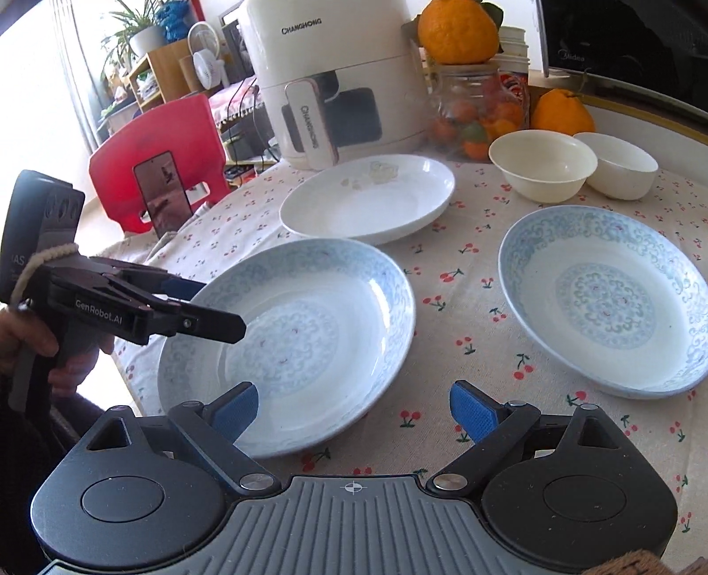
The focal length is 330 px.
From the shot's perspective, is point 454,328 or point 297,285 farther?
point 297,285

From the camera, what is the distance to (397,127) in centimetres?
38.3

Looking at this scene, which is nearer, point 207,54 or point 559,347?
point 559,347

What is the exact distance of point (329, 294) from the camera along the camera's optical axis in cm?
24.1

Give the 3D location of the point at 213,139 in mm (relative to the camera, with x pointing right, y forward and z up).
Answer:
(-250, 492, 294)

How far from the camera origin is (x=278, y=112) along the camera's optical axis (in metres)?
0.392

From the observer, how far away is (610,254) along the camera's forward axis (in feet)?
0.677

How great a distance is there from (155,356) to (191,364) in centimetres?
7.0

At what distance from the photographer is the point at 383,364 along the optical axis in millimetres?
181

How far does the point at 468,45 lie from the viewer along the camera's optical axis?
0.263 metres

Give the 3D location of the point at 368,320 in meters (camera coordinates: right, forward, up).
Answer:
(0.009, 0.214, -0.009)

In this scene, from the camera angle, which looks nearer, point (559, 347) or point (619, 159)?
point (559, 347)

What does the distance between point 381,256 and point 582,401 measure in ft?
0.520

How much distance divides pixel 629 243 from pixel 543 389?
0.163 m

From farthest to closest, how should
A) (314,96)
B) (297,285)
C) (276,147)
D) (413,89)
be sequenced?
(276,147), (413,89), (314,96), (297,285)

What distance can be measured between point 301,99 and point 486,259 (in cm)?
26.2

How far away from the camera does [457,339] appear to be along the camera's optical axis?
0.198 meters

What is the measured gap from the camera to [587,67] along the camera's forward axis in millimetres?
279

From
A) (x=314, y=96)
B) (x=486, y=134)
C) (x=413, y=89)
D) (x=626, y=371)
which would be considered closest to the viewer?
(x=626, y=371)

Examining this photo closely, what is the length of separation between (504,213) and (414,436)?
223 mm

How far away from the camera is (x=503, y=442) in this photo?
0.069m

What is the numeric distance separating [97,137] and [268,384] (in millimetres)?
3126

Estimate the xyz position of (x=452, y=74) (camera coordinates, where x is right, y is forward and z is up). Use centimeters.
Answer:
(11.5, 31.0, 27.6)
